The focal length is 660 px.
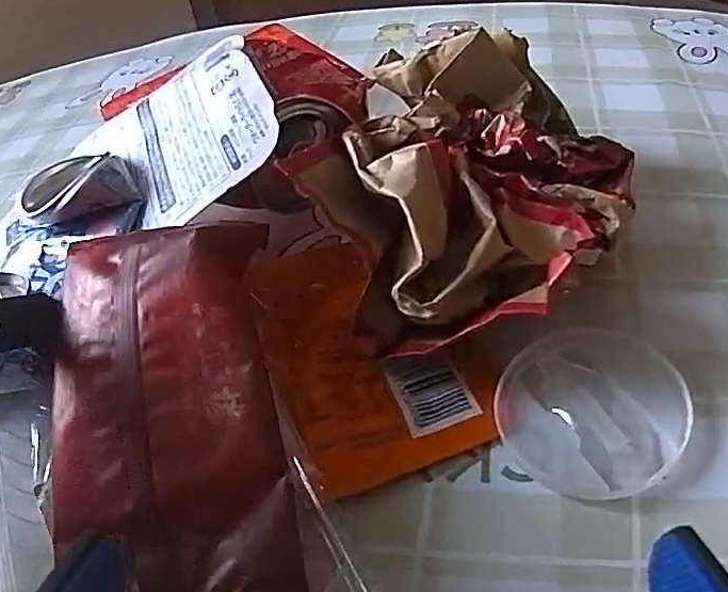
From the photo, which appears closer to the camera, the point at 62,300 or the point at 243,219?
the point at 62,300

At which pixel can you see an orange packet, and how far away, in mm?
[369, 397], 223 mm

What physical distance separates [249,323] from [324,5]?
1100 mm

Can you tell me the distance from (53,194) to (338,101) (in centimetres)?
13.3

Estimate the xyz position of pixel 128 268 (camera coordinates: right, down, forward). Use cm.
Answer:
(-8.3, -1.1, 22.1)

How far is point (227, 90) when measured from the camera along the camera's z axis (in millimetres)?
263

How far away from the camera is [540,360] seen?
0.738 feet

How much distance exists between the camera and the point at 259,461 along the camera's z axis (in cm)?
19.0

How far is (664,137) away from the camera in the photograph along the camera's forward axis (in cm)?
32.4

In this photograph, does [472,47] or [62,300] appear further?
[472,47]

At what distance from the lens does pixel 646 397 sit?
208mm

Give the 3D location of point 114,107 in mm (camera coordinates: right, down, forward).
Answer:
(-150, -116, 366)

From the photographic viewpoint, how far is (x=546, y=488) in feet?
0.633

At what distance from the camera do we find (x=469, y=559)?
0.182 meters

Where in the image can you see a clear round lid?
(593, 413)

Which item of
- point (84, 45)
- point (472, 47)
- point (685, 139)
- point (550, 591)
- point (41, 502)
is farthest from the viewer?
point (84, 45)

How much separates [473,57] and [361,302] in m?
0.118

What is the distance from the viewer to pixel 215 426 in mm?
195

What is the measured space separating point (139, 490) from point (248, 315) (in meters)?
0.067
